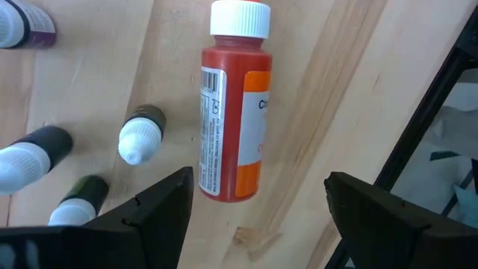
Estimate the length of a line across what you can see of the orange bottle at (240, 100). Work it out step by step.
Physical size ≈ 3.2 cm
Edges: (200, 100), (267, 101)
Size in the image = √((267 − 200)² + (101 − 100)²) = 67 px
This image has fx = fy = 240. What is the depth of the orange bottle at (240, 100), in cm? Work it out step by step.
Distance from the camera = focal length × physical size ÷ size in the image = 240 × 3.2 ÷ 67 = 11.5 cm
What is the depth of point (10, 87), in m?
0.115
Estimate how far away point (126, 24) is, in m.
0.117
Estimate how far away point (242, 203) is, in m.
0.170
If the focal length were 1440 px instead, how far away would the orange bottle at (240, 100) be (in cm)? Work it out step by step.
Distance from the camera = focal length × physical size ÷ size in the image = 1440 × 3.2 ÷ 67 = 68.8 cm
